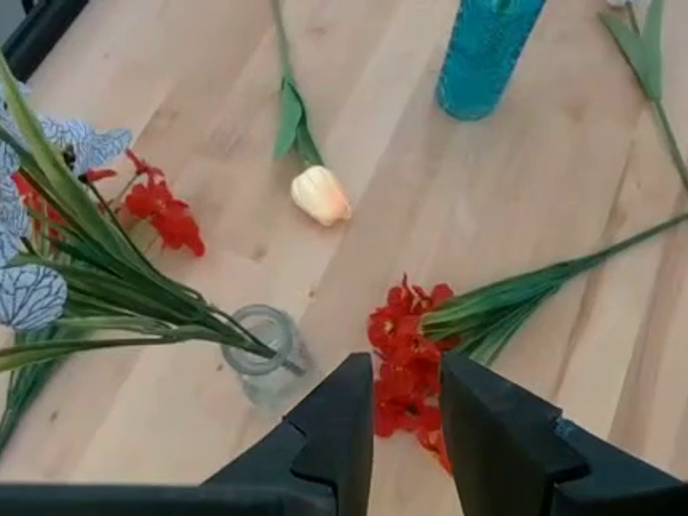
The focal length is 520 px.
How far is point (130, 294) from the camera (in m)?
0.18
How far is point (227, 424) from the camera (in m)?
0.36
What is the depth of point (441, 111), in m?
0.44
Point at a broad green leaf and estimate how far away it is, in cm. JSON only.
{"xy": [292, 111], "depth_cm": 41.8}
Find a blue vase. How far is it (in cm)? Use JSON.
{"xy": [495, 40], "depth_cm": 35.2}
